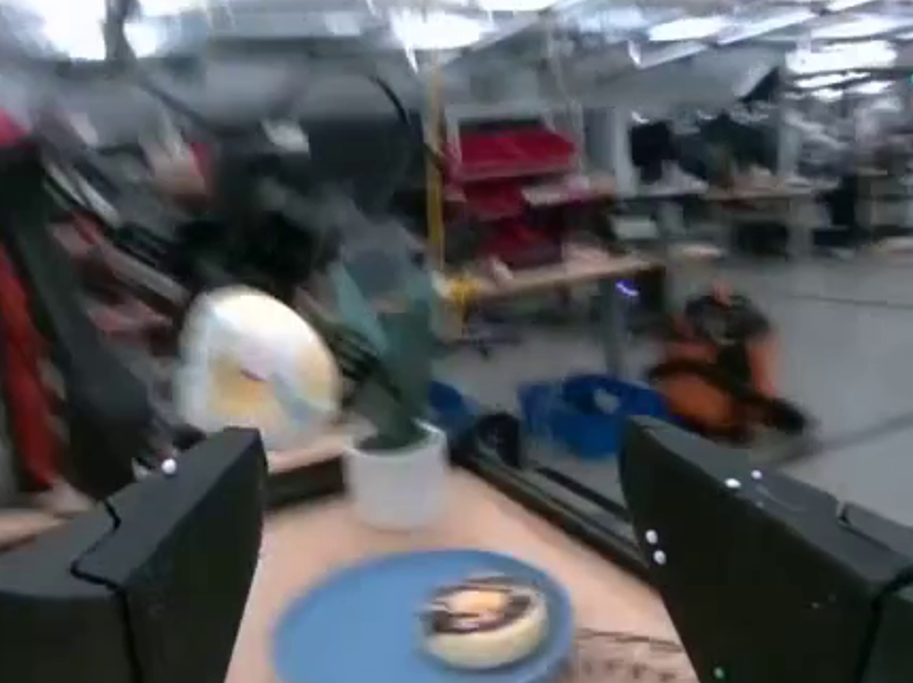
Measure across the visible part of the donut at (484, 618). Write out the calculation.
Actual size ≈ 7.9 cm
Opposite edges: (422, 622), (548, 622)
Apparent size = 548 - 422 = 126 px
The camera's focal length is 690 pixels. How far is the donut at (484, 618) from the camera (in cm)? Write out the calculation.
Depth = focal length * actual size / apparent size = 690 * 7.9 / 126 = 43.3 cm
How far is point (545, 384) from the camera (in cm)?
315.1
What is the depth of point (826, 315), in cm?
437.4
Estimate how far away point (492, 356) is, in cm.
414.9
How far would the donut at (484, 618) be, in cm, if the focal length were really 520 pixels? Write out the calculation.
Depth = focal length * actual size / apparent size = 520 * 7.9 / 126 = 32.6 cm
